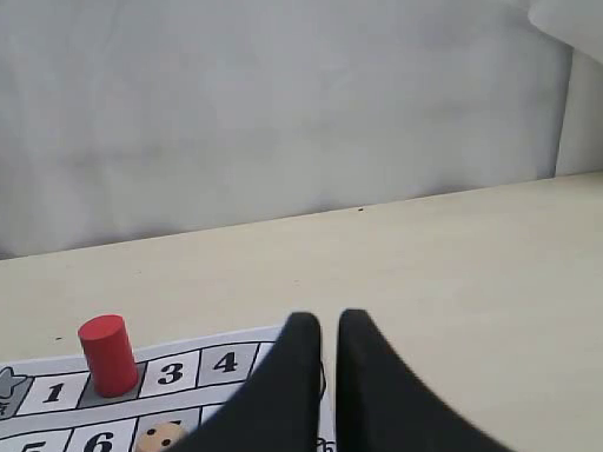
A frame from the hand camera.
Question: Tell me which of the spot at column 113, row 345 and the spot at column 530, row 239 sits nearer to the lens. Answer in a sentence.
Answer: Comparing the spot at column 113, row 345 and the spot at column 530, row 239, the smaller distance from the camera belongs to the spot at column 113, row 345.

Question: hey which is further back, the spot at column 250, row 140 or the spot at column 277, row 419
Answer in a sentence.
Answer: Ranking the spot at column 250, row 140 and the spot at column 277, row 419 by depth, the farther comes out as the spot at column 250, row 140.

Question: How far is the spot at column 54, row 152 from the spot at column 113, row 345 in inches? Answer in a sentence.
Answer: The vector from the spot at column 54, row 152 to the spot at column 113, row 345 has a length of 13.1 inches.

